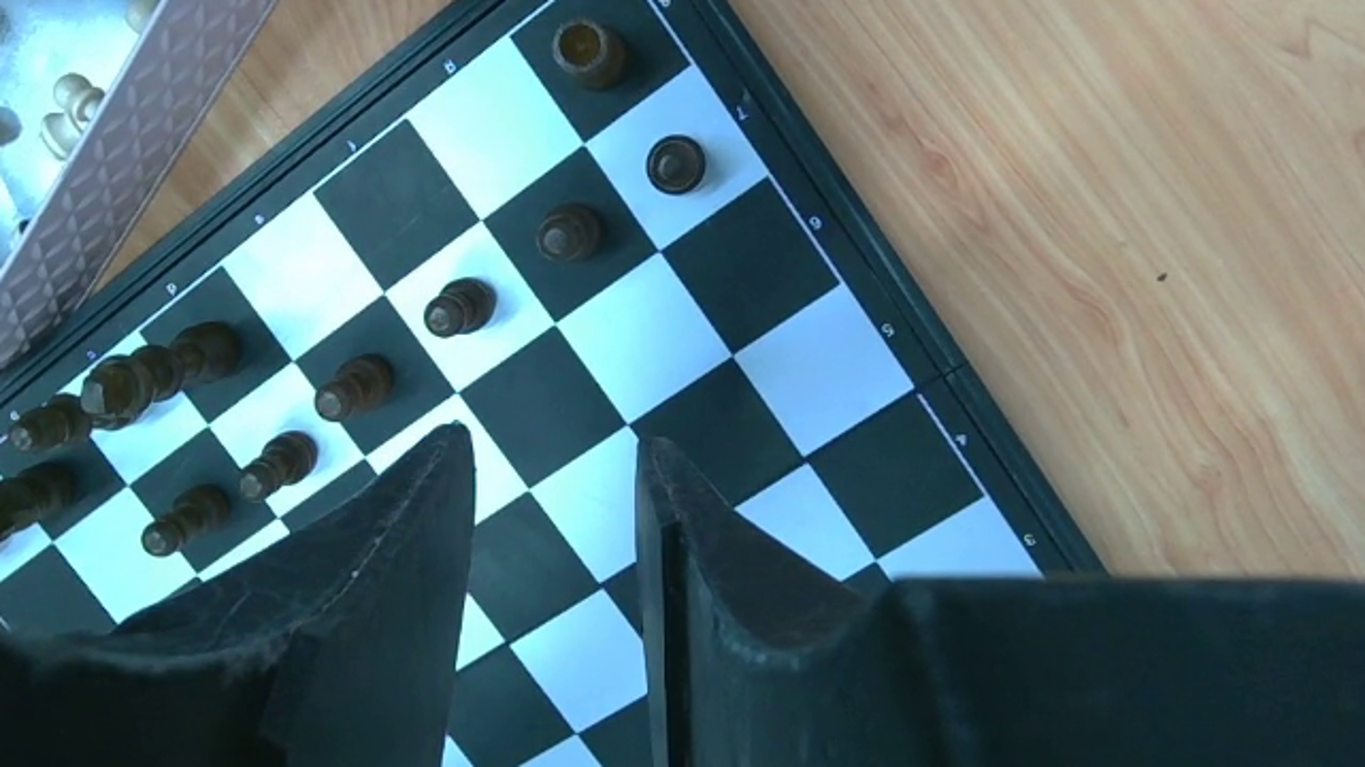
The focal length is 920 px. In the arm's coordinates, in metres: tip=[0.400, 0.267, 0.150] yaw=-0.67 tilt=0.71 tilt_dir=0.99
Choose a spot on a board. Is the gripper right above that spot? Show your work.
Board: pixel (744, 335)
Where the gripper would land: (602, 338)
Offset right in the image ~ 0.039 m
Offset up in the image ~ 0.000 m
Image right, in the arm's axes = (cos(yaw), sin(yaw)) = (cos(-0.67), sin(-0.67)) = (0.784, -0.621)
Image up, in the arm's axes = (-sin(yaw), cos(yaw)) = (0.621, 0.784)
Move = offset right * image right + offset up * image up = 0.039 * (0.784, -0.621) + 0.000 * (0.621, 0.784) = (0.031, -0.024) m
Target = tip + move = (0.400, 0.267) + (0.031, -0.024) = (0.431, 0.243) m
Distance to move = sqrt(0.031**2 + (-0.024)**2) = 0.039 m
Lined up (within 0.02 m)? 0.039 >= 0.02, so no
